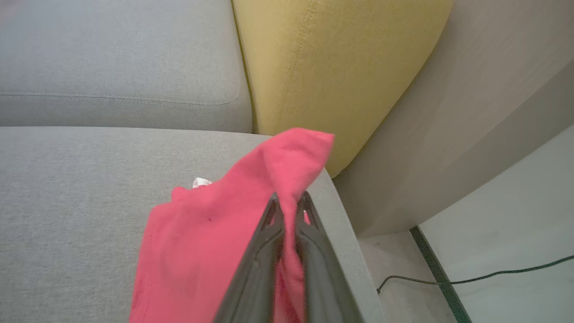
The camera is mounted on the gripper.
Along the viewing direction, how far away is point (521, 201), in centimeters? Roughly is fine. 49 cm
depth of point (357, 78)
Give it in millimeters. 422 mm
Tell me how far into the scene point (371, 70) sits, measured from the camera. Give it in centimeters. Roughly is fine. 41 cm
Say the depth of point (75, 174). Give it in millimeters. 263 mm
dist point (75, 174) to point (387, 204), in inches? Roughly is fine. 25 in
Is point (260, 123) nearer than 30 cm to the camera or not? no
